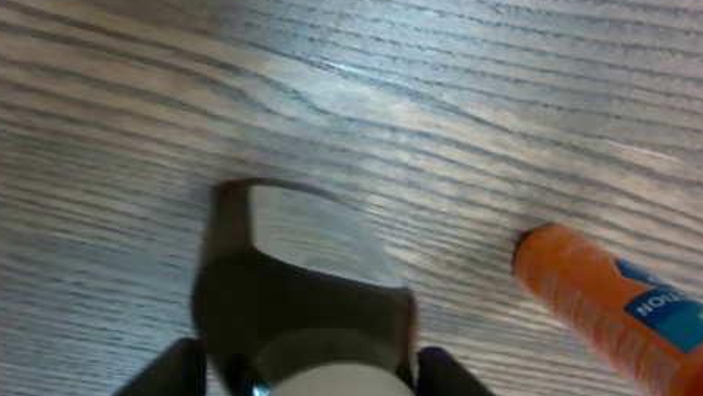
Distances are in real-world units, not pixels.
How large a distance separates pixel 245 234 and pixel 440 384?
5.9 centimetres

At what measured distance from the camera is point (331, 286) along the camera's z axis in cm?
10.0

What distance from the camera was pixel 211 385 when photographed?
0.575ft

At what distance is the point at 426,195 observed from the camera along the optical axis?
172mm

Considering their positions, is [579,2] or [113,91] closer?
[113,91]

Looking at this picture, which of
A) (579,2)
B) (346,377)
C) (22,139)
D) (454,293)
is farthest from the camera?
(454,293)

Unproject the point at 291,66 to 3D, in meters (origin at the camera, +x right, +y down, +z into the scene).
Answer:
(-0.018, -0.039, 0.151)

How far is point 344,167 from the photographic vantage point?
0.16m

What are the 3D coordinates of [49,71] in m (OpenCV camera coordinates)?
(-0.086, -0.036, 0.137)

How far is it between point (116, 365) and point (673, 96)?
0.21 m

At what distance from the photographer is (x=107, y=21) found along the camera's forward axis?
136 millimetres

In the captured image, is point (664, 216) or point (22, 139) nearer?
point (22, 139)

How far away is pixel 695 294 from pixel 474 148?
0.373 feet

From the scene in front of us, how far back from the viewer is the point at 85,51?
5.41 inches

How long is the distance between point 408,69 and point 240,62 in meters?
0.05

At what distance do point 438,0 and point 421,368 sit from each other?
0.11 m

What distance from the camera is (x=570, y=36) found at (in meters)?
0.17

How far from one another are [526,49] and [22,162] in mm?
158

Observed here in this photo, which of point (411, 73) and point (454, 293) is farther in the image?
point (454, 293)

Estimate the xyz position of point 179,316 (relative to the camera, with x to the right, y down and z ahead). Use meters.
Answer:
(-0.058, 0.040, 0.167)

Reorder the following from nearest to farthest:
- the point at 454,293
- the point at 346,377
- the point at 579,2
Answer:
the point at 346,377 < the point at 579,2 < the point at 454,293

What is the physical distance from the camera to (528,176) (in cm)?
17.8

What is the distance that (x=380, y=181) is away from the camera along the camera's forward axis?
0.550ft
